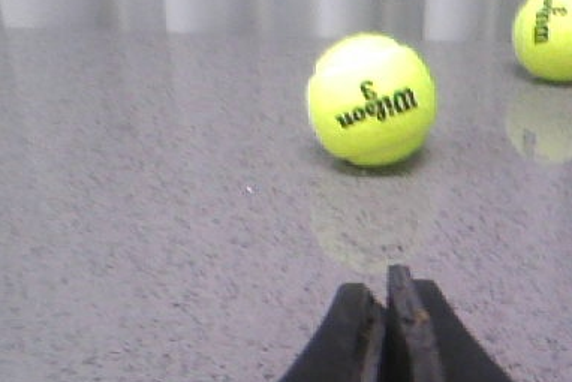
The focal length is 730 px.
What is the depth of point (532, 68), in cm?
53.9
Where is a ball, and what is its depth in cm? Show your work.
Pixel: (370, 95)
Opposite edges: (372, 33), (372, 165)
Apparent size = 165 - 33 = 132 px
Real size ≈ 6.8 cm
Distance from the camera = focal length · real size / apparent size = 730 · 6.8 / 132 = 37.6 cm
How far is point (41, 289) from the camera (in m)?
0.282
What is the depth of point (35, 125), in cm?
44.6
